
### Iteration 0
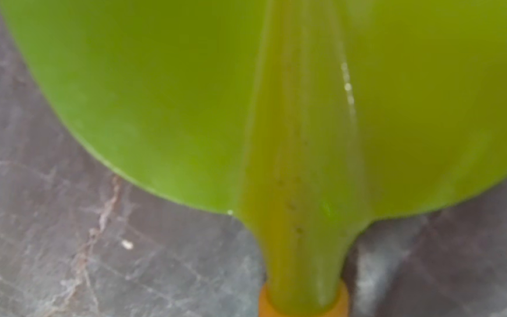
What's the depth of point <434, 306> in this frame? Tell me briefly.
Close to 3.0 inches.
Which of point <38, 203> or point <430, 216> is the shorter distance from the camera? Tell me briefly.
Point <430, 216> is the nearer one.
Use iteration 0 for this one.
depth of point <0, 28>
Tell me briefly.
Depth: 3.0 inches.
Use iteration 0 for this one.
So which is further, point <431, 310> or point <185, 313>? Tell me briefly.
Point <185, 313> is further.

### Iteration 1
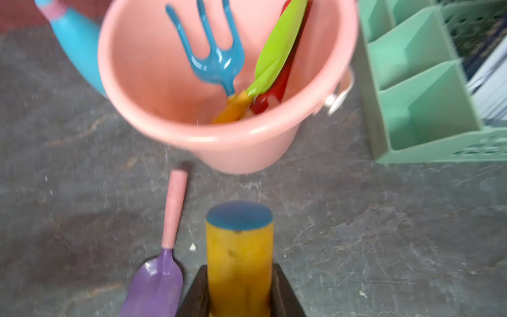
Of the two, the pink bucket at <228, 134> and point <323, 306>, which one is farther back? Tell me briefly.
Point <323, 306> is further away.
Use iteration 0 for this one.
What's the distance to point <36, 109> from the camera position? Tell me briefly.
The camera is 3.3 inches from point <36, 109>.

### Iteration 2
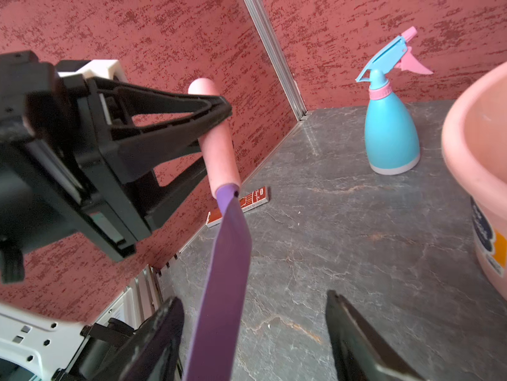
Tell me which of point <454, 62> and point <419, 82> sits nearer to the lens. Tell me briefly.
Point <454, 62>.
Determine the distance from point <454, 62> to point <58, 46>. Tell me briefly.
Around 32.2 inches.
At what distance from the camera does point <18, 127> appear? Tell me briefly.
The depth is 2.7 inches.
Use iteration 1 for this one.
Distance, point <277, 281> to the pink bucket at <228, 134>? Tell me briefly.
The distance is about 3.3 inches.
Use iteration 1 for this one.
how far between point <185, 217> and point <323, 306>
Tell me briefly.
Estimated: 8.2 inches.
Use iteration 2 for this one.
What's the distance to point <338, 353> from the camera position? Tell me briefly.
3.3 inches.
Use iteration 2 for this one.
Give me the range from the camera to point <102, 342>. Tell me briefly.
About 11.7 inches.
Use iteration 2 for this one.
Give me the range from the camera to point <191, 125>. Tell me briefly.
That's 4.7 inches.
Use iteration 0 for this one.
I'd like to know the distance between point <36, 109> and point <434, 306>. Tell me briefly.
Approximately 3.4 inches.
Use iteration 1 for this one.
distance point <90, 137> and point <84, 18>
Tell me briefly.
It comes to 7.0 inches.
